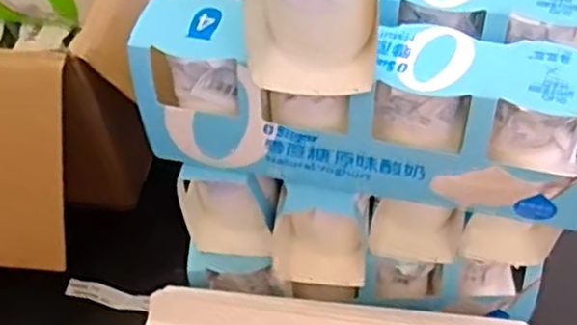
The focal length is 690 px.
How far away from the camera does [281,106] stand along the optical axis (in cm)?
39.8

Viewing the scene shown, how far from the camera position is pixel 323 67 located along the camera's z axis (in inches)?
14.12

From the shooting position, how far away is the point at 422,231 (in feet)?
1.728

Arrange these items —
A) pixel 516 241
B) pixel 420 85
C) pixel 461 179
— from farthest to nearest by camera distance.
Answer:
pixel 516 241 → pixel 461 179 → pixel 420 85

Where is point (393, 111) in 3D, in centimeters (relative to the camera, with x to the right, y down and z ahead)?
(5.8, -2.8, 37.9)

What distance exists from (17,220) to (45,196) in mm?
30

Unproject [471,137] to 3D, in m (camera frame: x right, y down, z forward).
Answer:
(0.100, -0.014, 0.369)

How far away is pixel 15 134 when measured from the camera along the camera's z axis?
51.5 centimetres

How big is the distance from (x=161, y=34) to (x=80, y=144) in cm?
22.5

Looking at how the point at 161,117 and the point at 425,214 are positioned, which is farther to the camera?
the point at 425,214

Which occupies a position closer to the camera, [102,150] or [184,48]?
[184,48]

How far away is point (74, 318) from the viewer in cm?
60.8

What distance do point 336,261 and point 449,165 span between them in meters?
0.154

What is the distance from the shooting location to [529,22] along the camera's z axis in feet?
1.271

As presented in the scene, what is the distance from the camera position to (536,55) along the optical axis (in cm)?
36.7

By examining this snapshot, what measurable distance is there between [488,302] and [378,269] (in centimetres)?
9.8

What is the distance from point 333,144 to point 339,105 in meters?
0.026

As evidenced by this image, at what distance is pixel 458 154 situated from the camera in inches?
15.00

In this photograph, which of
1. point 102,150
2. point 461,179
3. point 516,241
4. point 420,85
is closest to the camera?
point 420,85

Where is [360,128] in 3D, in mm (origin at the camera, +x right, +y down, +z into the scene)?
(41, -19, 391)

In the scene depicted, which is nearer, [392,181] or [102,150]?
[392,181]

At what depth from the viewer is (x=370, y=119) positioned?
38.5 cm

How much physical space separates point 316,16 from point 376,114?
0.253 ft
